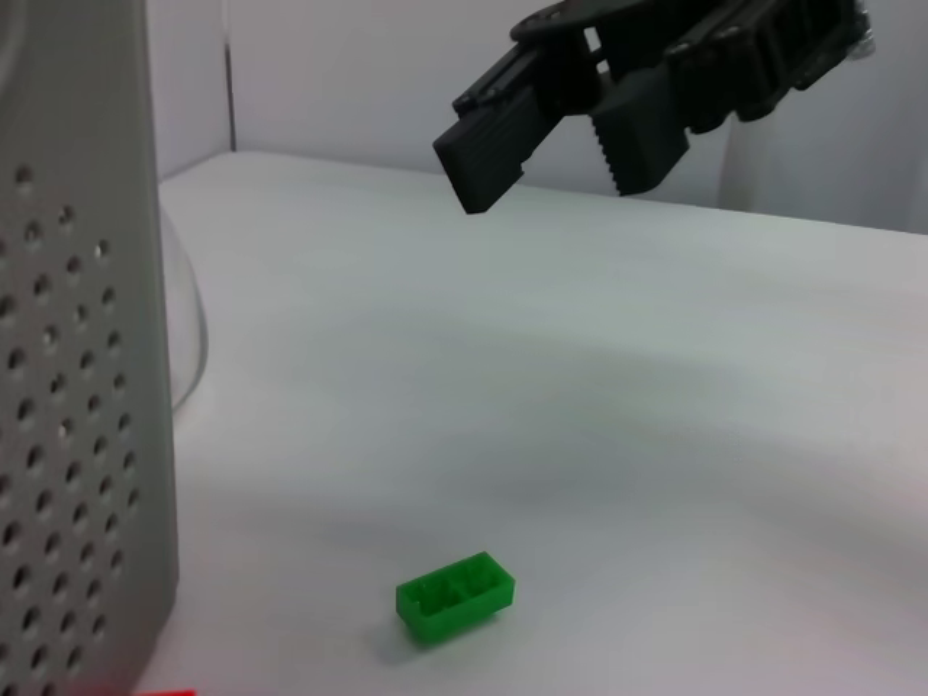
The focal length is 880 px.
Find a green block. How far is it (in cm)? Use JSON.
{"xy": [457, 595], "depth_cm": 25.2}
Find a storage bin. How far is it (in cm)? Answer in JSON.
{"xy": [73, 377], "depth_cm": 17.4}
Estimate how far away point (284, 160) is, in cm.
71.0
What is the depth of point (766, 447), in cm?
35.4
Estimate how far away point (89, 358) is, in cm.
18.0
